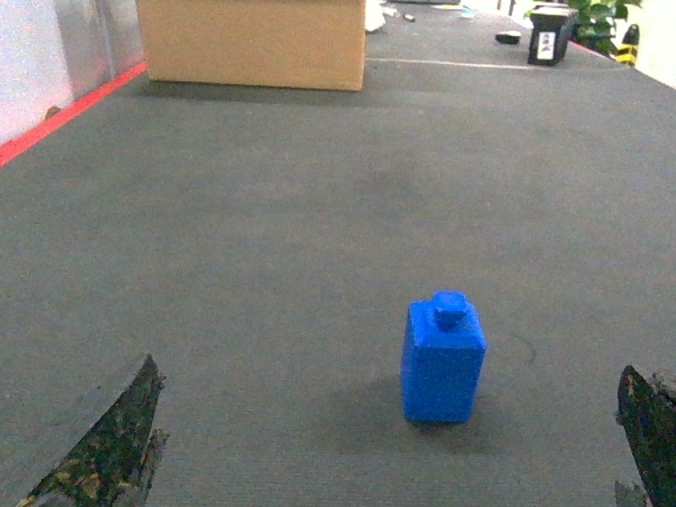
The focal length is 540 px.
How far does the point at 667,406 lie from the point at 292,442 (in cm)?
29.9

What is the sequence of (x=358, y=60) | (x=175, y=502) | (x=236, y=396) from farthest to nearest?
(x=358, y=60) → (x=236, y=396) → (x=175, y=502)

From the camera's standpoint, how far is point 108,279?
509 millimetres

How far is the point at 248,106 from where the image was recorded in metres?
1.030

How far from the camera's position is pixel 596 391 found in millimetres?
397

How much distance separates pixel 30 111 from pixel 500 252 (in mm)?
791

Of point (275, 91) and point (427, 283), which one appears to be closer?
point (427, 283)

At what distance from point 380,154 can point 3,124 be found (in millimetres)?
580

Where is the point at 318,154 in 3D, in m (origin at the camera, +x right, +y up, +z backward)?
(-0.030, 0.150, -0.817)

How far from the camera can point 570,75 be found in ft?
4.564

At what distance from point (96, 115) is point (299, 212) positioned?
527 millimetres

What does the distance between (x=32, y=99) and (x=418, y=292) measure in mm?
763

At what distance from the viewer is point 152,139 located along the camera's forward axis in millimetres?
858

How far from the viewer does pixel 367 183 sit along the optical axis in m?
0.724

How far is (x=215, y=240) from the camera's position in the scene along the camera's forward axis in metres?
0.579

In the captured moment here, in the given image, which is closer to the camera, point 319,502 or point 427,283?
point 319,502

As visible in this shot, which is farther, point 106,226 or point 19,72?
point 19,72

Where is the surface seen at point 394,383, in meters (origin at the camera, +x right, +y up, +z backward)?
(0.041, -0.097, -0.399)

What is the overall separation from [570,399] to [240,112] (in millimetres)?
787

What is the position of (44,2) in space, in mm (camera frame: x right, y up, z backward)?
(-499, 429, -925)

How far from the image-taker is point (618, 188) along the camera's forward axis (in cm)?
74.3

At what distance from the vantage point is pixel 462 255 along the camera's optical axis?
567 mm

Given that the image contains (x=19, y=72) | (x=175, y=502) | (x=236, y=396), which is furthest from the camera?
(x=19, y=72)
